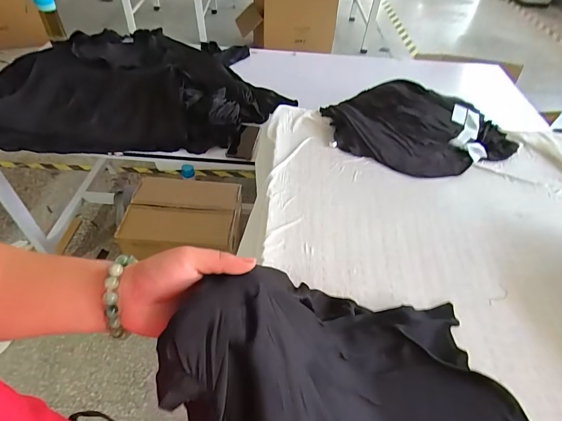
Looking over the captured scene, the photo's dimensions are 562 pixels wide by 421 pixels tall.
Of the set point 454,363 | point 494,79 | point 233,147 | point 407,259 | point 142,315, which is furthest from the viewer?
point 494,79

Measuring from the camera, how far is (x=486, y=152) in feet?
3.00

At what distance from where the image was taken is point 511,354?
0.58 metres

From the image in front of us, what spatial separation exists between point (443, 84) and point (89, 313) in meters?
1.69

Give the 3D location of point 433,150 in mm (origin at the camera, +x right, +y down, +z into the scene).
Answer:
(389, -153, 901)

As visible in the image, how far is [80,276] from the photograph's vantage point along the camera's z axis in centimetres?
33.4

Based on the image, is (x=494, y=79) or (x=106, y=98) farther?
(x=494, y=79)

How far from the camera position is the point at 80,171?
216.5 centimetres

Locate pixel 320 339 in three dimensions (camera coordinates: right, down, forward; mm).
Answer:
(51, 170, 465)

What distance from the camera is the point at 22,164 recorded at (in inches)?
86.94

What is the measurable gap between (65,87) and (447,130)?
4.401 feet

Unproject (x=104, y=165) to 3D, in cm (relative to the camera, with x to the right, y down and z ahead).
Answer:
(-108.1, -27.4, 215.8)

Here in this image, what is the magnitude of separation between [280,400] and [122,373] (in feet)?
4.09

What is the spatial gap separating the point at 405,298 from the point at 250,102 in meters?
0.84

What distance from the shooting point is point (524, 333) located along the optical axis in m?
0.61

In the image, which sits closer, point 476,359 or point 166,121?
point 476,359

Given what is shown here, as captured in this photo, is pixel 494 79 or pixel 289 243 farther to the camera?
pixel 494 79

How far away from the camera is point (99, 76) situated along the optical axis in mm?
1340

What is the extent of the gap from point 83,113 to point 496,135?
132.3cm

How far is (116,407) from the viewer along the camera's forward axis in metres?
1.28

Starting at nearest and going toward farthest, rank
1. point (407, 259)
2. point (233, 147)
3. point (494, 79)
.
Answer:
point (407, 259) < point (233, 147) < point (494, 79)

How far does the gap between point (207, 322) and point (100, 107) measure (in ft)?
3.92

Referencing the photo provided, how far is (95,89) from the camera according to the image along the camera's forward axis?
1.31 m
